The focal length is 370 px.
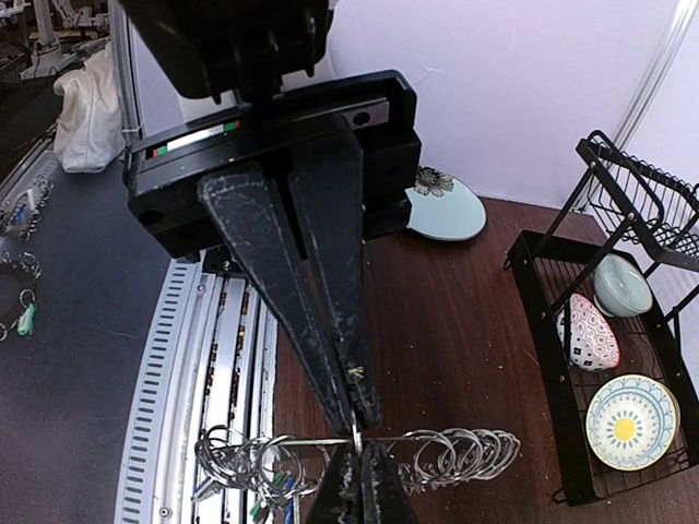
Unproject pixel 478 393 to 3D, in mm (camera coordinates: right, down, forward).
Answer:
(152, 166, 418)

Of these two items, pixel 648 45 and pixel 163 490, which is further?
pixel 648 45

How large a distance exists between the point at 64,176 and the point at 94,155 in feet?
0.32

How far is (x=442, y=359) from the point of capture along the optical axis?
0.45 meters

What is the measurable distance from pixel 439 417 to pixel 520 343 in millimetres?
174

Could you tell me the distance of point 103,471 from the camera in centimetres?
27.3

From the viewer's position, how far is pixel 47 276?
401mm

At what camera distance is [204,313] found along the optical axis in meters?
0.42

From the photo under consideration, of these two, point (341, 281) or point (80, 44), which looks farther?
point (80, 44)

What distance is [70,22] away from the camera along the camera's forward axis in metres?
0.71

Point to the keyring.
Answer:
[470,450]

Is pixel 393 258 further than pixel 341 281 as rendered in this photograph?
Yes

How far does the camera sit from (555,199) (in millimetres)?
808

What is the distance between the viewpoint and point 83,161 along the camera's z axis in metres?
0.51

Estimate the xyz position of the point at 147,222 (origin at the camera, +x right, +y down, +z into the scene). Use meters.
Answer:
(-0.065, -0.011, 0.104)

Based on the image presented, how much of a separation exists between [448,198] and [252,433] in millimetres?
510

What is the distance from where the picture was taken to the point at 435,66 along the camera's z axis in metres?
0.58

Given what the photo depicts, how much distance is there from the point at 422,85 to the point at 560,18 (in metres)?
0.30
